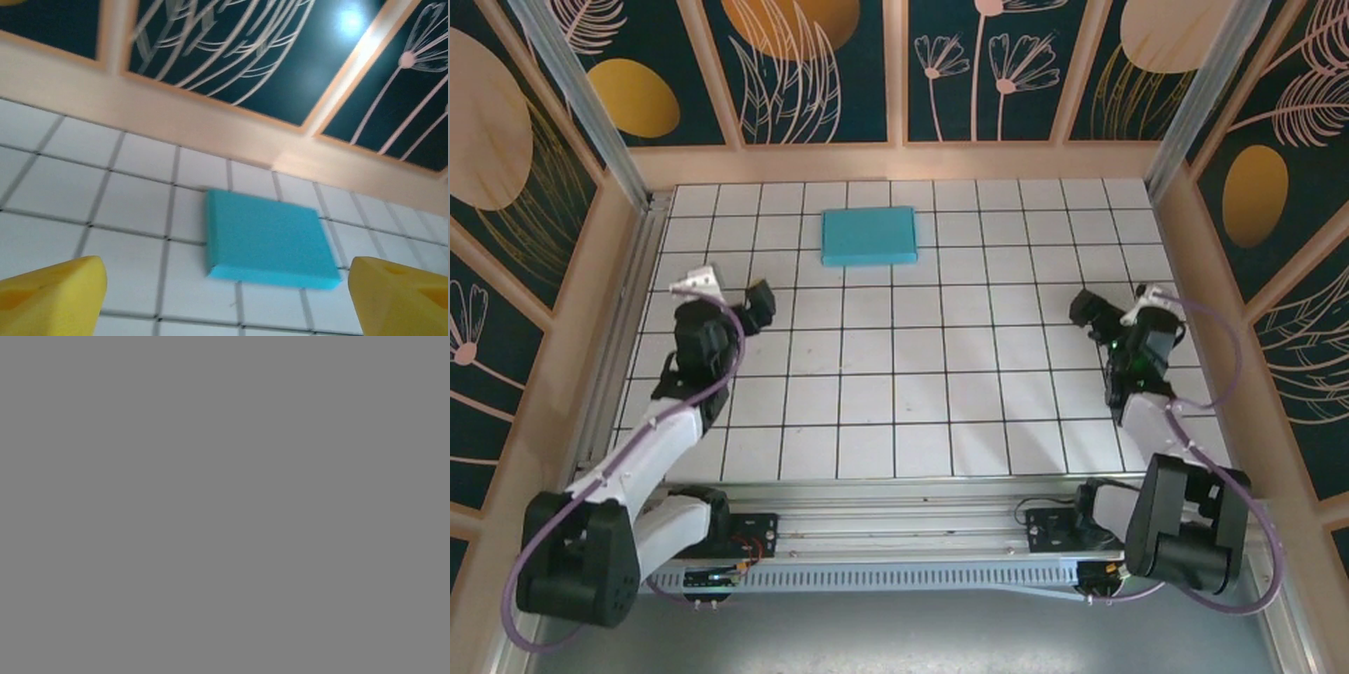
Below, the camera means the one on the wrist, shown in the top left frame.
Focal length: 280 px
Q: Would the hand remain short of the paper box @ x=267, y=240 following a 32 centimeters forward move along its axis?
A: nope
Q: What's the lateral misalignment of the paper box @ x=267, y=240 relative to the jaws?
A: right 6.1 centimeters
